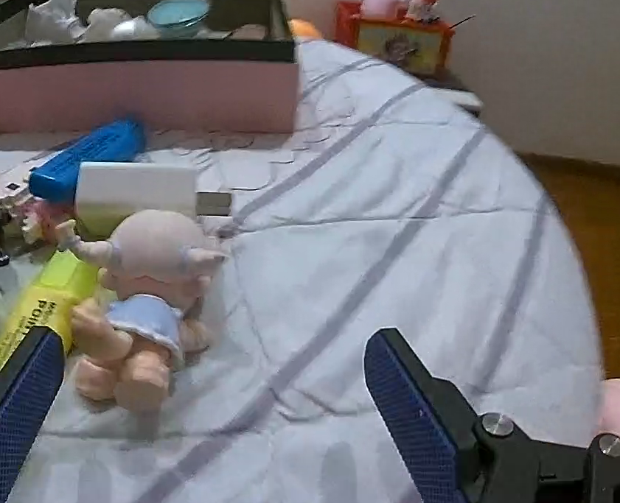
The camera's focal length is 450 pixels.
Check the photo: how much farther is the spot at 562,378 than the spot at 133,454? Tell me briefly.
The spot at 562,378 is farther by 3.8 cm.

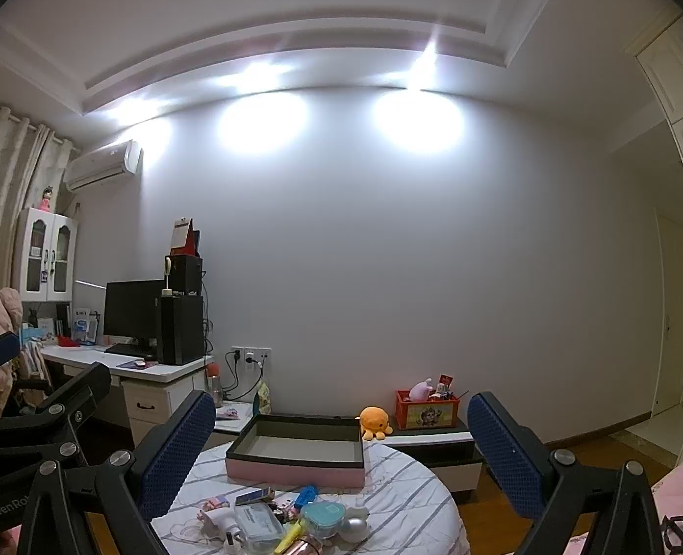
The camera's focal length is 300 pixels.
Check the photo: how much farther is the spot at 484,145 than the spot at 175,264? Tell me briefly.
The spot at 484,145 is farther by 31.2 cm.

